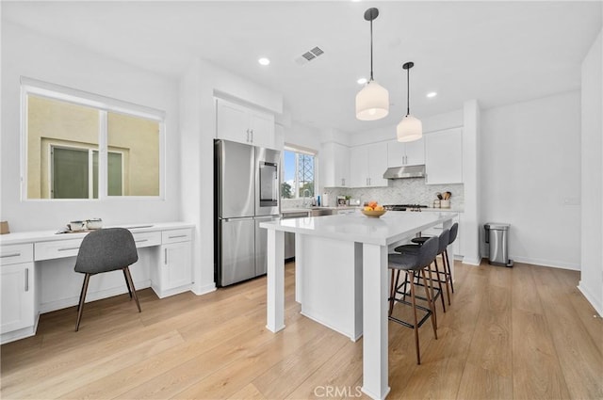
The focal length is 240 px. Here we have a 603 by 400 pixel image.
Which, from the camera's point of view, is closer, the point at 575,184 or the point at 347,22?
the point at 347,22

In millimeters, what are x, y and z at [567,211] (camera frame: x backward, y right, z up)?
(-3736, 4225, -179)

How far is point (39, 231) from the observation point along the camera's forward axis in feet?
7.73

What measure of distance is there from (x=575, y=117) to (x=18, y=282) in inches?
277

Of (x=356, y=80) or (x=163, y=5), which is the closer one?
(x=163, y=5)

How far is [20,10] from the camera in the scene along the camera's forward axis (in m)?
2.10

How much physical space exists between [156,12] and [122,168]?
1853 mm

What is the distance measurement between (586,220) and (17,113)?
6.04m

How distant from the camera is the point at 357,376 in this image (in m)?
1.51

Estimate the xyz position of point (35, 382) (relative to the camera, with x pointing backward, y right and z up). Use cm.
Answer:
(-148, -168, -115)

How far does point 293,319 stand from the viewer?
2.21 metres

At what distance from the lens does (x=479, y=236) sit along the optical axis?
4.24 m

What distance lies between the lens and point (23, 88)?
2363 mm

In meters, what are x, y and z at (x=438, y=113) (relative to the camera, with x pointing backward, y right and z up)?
(-4.62, 2.69, 1.70)

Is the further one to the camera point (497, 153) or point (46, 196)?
point (497, 153)

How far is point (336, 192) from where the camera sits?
605 centimetres

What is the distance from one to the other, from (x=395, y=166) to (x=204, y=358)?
4911 mm

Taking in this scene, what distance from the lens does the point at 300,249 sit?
2.29 metres

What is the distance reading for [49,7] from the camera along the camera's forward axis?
2074 millimetres

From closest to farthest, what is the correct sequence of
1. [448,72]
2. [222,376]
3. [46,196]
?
1. [222,376]
2. [46,196]
3. [448,72]

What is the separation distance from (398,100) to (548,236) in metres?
3.35

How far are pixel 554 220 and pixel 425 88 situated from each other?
304 centimetres

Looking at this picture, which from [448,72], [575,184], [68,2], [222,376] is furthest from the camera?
[575,184]
